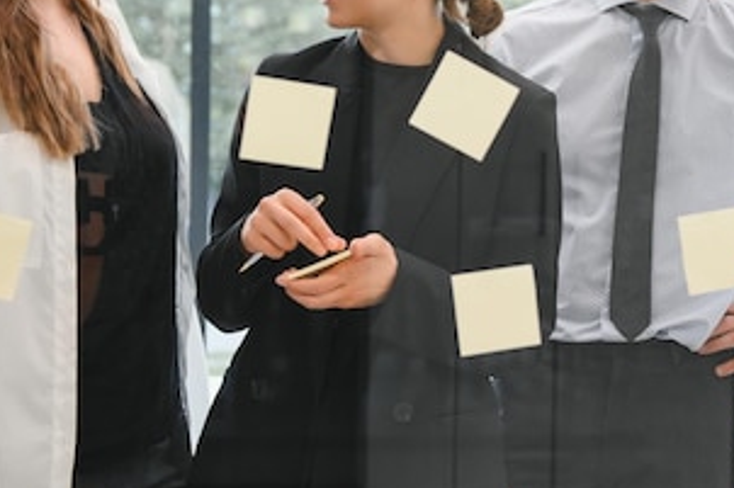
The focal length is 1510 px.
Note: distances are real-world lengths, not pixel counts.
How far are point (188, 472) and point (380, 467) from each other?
27cm

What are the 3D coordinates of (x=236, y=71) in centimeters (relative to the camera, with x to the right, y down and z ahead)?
(-18, -24, 213)

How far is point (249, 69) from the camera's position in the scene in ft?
7.00

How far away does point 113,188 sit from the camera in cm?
197

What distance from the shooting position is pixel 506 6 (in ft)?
6.88

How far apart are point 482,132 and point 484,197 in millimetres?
91

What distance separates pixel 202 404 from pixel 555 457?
1.66ft

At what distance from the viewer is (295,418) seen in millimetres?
2125

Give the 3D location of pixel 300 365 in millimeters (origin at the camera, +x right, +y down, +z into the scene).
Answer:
(-90, 166, 2099)

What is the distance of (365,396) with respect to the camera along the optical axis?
2134 millimetres

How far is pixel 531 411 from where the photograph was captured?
2.16 metres

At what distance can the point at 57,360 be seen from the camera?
198 centimetres

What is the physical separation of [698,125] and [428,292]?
45cm

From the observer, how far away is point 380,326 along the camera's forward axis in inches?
82.9

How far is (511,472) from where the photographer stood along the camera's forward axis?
2.17m

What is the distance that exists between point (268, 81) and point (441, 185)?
28 centimetres

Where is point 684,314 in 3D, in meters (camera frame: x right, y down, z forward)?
(0.46, 0.10, 2.15)

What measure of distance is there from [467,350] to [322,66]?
0.44 metres
